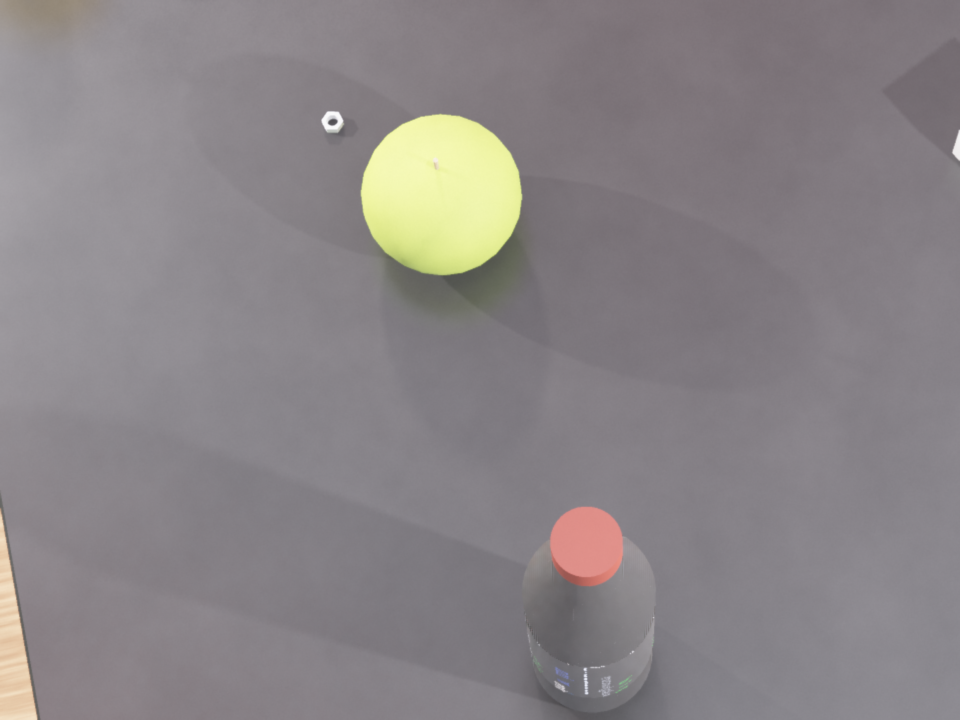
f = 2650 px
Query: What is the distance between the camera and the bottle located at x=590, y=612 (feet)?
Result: 3.8 ft
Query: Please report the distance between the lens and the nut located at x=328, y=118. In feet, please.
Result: 4.6 ft
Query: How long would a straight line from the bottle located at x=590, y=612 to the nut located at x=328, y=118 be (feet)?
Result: 1.2 ft
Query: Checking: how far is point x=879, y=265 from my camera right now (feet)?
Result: 4.5 ft
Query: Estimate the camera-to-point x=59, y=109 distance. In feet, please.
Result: 4.7 ft
